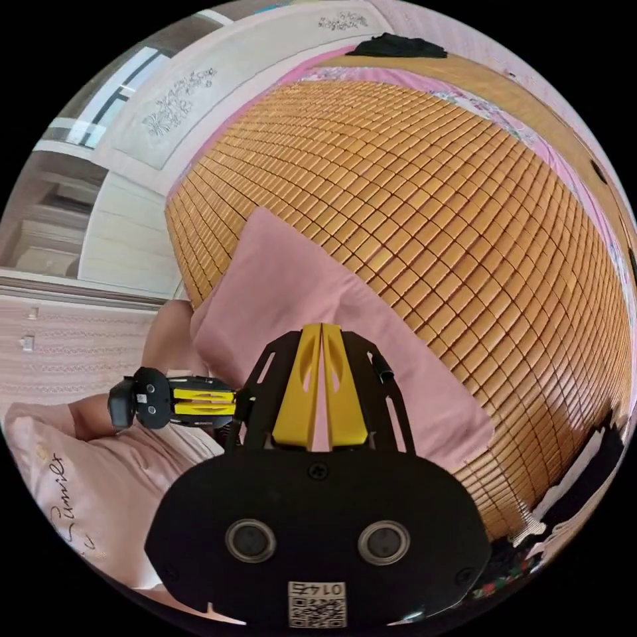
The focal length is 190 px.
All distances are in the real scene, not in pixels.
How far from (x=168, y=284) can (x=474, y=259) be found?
79.67 inches

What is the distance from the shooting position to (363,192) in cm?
27.2

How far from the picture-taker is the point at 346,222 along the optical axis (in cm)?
28.3

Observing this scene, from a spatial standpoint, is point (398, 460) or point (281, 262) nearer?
point (398, 460)

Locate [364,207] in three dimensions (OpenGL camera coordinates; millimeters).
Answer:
(76, 196, -272)

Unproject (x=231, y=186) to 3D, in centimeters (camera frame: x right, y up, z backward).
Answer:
(-24.7, 38.9, -40.9)

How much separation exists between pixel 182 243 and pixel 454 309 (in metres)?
0.74

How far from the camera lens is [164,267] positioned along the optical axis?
3.986 ft

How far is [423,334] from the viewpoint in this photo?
23.7 cm

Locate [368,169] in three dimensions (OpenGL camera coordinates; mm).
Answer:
(92, 287, -269)

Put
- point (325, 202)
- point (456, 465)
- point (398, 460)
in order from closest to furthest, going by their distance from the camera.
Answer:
point (398, 460) → point (456, 465) → point (325, 202)

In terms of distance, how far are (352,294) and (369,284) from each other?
3.3 cm

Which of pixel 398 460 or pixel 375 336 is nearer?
pixel 398 460

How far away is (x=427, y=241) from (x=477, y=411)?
25.7 cm

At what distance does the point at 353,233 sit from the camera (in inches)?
11.00

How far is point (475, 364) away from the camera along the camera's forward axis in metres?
0.20

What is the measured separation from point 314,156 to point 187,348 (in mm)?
573

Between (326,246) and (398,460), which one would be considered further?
(326,246)

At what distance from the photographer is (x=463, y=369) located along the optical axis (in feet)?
0.69

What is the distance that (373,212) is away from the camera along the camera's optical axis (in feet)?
0.88

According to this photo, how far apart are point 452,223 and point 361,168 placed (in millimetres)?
194

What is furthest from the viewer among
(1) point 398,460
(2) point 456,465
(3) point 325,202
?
(3) point 325,202

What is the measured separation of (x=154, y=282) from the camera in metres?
1.23
